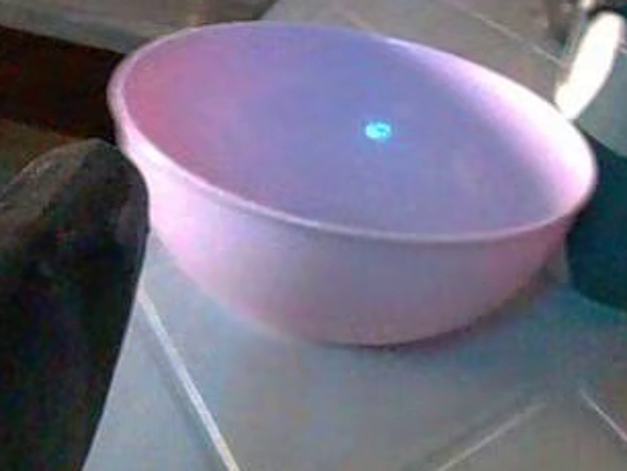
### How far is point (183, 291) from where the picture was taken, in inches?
From the lens, point (183, 291) is about 10 inches away.

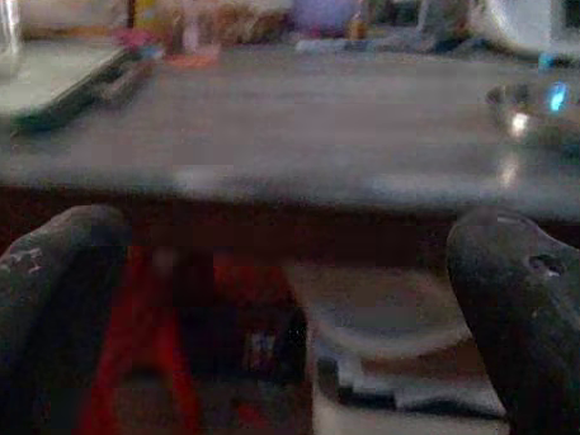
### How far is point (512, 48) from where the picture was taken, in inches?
From the lens, point (512, 48) is about 28 inches away.

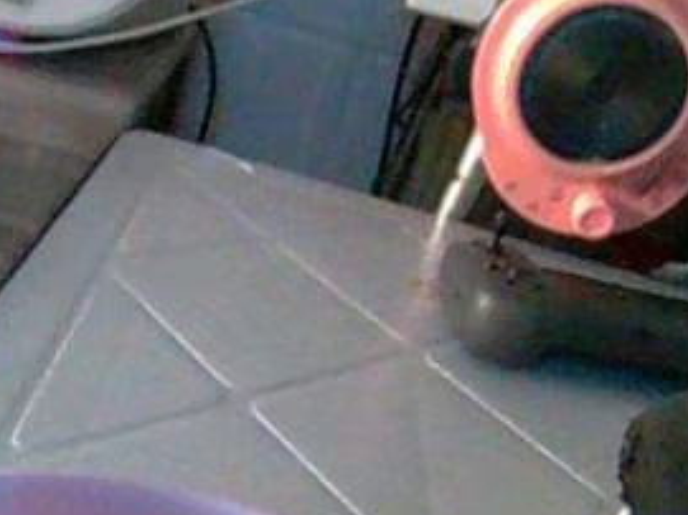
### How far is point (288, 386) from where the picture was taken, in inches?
From the lens, point (288, 386) is about 15 inches away.

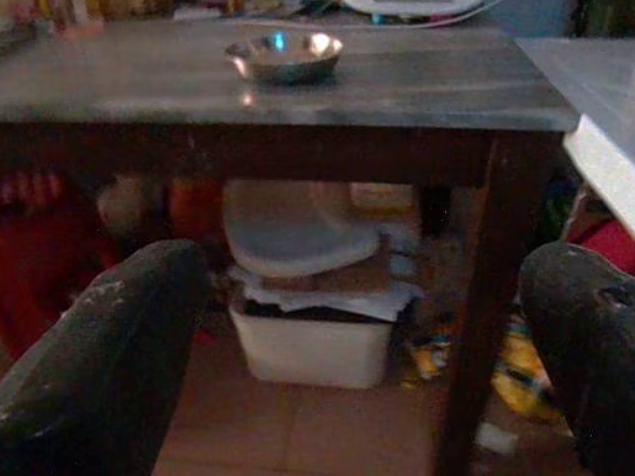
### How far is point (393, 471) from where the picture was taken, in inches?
From the lens, point (393, 471) is about 35 inches away.

